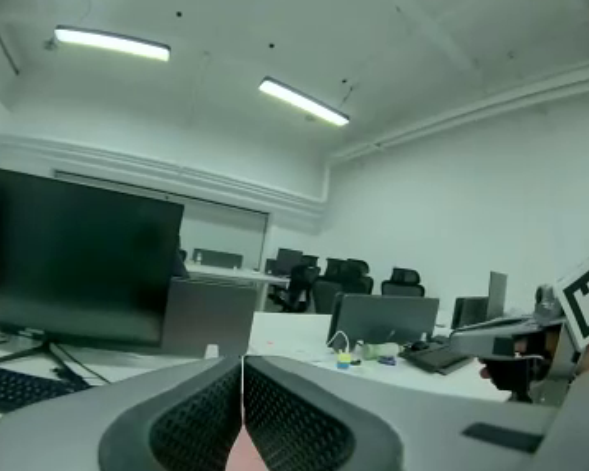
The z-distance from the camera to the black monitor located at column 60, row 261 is 0.39 m.
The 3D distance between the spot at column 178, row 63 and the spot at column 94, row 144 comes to 1.53 m.
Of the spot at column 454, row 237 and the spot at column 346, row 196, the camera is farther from the spot at column 346, row 196.
